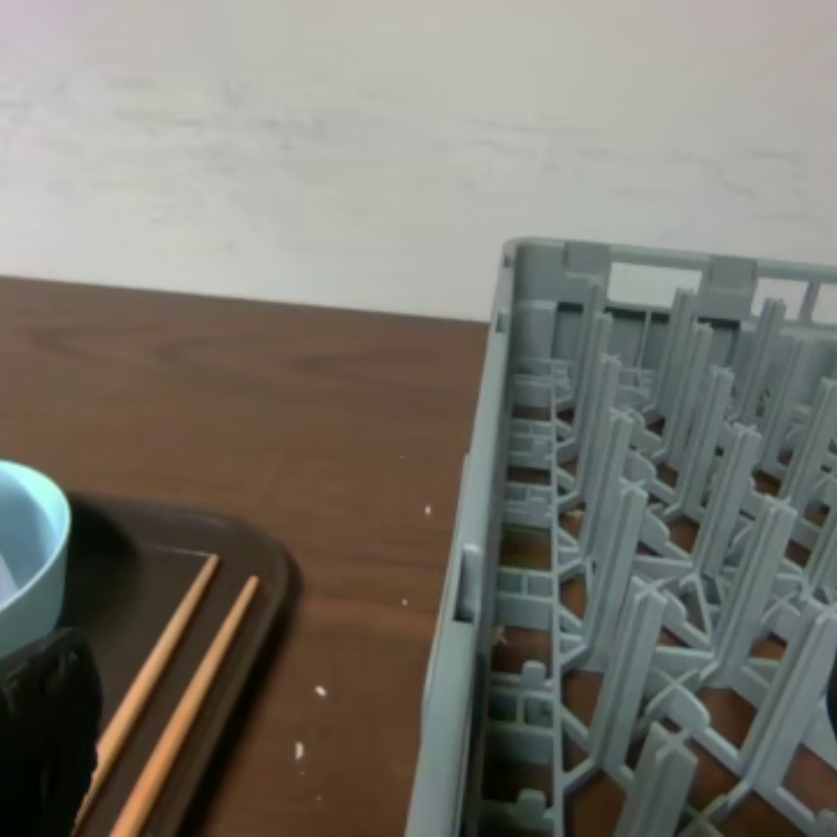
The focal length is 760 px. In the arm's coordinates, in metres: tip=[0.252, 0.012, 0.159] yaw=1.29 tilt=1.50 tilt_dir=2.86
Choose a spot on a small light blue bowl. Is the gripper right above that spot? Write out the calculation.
Small light blue bowl: at (22, 503)
Going straight down, the gripper lands: below the image
Error right in the image ≈ -0.172 m
Error up in the image ≈ 0.186 m
Image right, in the arm's axes = (cos(yaw), sin(yaw)) = (cos(1.29), sin(1.29)) = (0.277, 0.961)
Image up, in the arm's axes = (-sin(yaw), cos(yaw)) = (-0.961, 0.277)
Move = error right × image right + error up × image up = -0.172 × (0.277, 0.961) + 0.186 × (-0.961, 0.277) = (-0.226, -0.114) m
Goal = tip + move = (0.252, 0.012) + (-0.226, -0.114) = (0.026, -0.102) m
Length of the move = √((-0.226)² + (-0.114)²) = 0.253 m
Lined up (within 0.02 m)? 0.253 ≥ 0.02, so no
